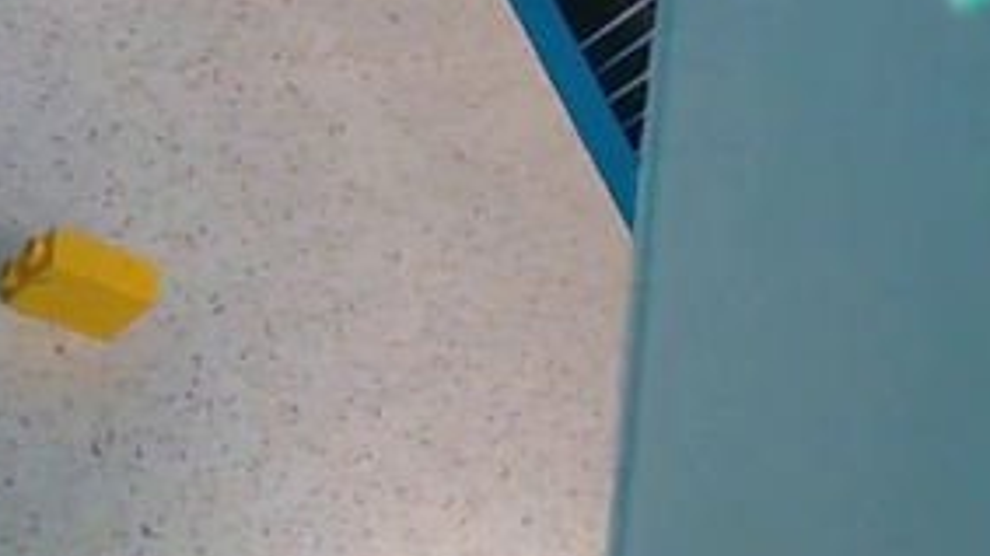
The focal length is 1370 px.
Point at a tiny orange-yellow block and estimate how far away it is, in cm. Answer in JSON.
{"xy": [68, 278], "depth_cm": 43.8}
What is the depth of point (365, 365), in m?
0.568
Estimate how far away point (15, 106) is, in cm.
48.3
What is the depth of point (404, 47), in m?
0.679
